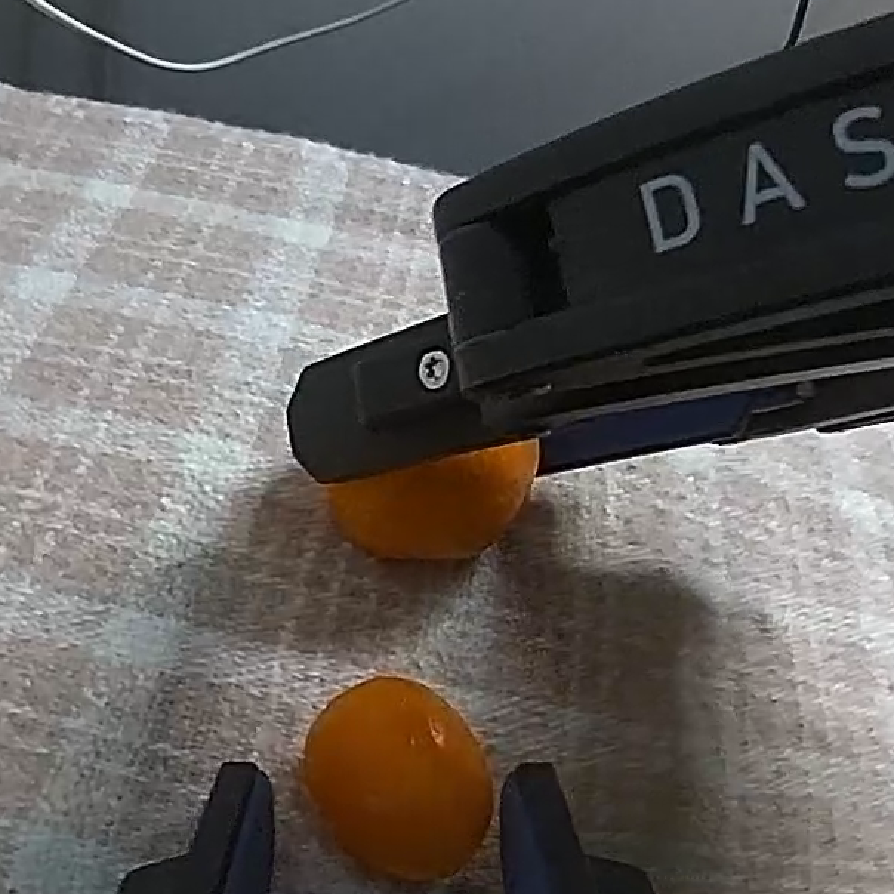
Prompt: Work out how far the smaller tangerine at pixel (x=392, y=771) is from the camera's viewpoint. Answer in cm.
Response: 12

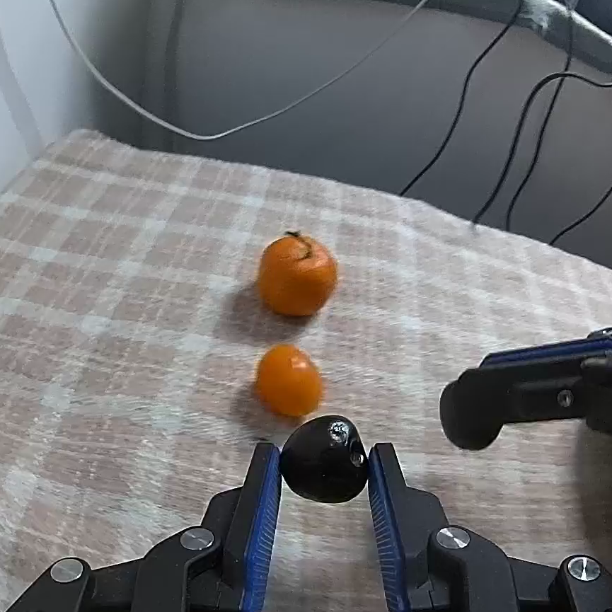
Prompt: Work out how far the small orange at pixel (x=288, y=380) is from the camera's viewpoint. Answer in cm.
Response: 16

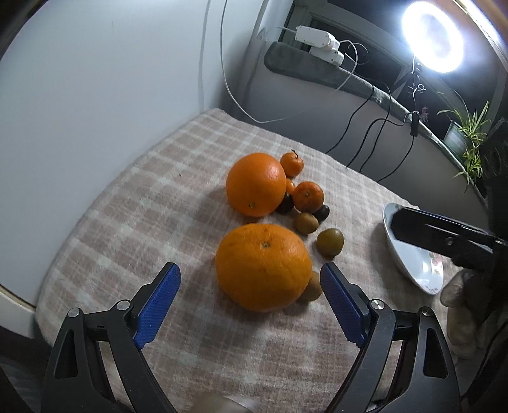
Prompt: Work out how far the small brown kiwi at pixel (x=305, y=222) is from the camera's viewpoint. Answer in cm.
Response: 21

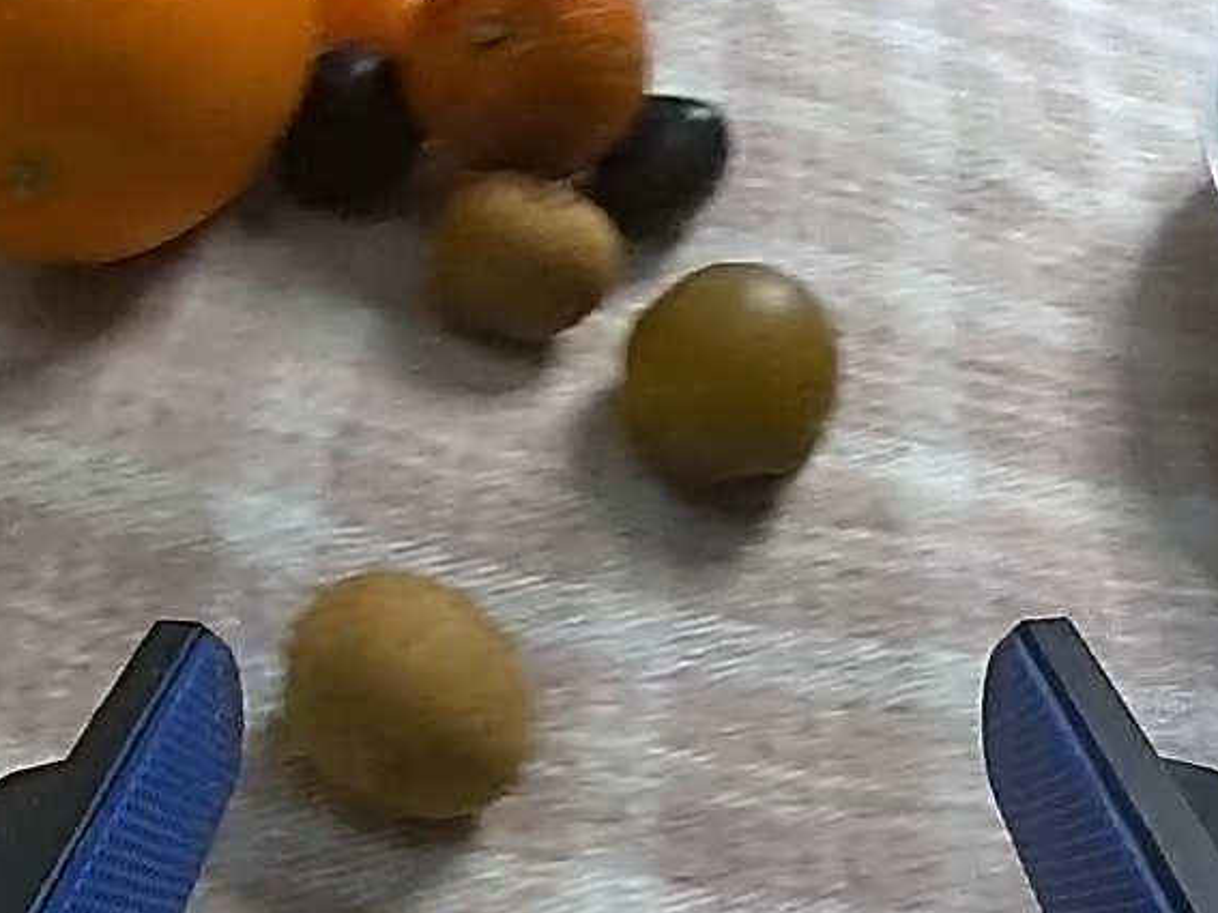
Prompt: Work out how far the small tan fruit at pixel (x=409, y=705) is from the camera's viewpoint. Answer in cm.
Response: 13

